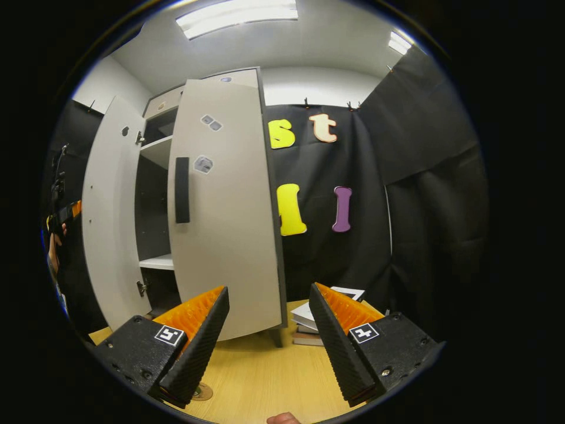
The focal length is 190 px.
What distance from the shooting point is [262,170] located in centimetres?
40.8

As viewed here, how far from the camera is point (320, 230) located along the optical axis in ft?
3.104

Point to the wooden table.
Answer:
[263,376]

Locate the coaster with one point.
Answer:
(203, 391)

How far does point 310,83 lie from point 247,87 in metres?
1.285

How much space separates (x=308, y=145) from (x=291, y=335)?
1041mm

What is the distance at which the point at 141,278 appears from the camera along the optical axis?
48.4 centimetres

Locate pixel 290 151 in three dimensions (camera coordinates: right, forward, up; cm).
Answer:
(5.0, 98.9, 38.6)

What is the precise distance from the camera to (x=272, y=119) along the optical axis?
1051 millimetres

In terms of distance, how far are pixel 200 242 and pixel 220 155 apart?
205mm

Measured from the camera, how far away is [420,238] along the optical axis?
792mm

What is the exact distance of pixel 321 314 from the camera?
10.7 cm

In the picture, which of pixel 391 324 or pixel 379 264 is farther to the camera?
pixel 379 264

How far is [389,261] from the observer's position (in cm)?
101.8

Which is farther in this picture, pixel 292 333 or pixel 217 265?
pixel 292 333

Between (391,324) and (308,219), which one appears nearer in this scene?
(391,324)

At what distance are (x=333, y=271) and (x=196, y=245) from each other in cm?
84.3

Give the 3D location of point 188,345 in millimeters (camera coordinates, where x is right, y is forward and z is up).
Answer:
(-42, 57, -73)

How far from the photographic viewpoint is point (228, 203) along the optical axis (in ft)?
1.175
